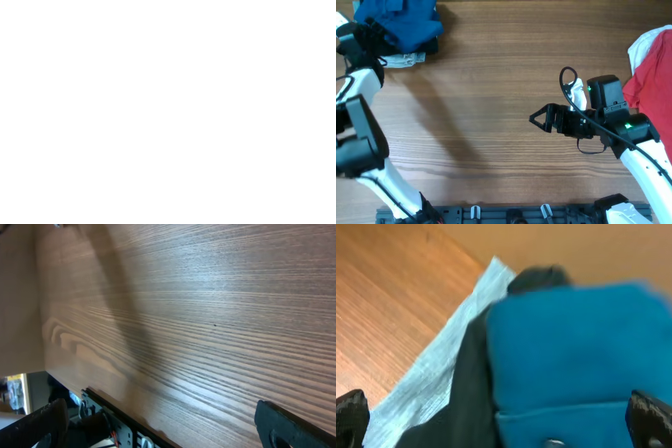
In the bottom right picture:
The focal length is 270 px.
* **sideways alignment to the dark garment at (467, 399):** 20 millimeters to the left
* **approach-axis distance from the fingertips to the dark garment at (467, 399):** 52 millimeters
